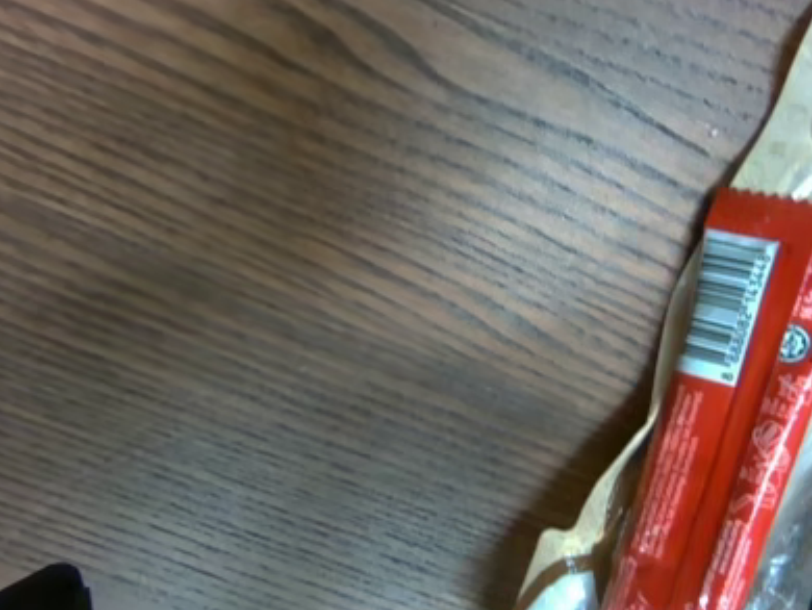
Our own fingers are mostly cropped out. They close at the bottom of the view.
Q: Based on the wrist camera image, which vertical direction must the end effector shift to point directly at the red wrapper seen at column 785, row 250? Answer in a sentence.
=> To aim directly at the red wrapper, the end effector must shift, in its own camera frame, up.
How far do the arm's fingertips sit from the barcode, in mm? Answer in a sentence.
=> The barcode is located 102 mm from the end effector's fingertips.
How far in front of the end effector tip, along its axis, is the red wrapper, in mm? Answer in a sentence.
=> The remaining forward travel before the fingers are even with the red wrapper is 69 mm.
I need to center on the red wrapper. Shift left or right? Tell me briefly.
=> The red wrapper is positioned to the gripper's right.
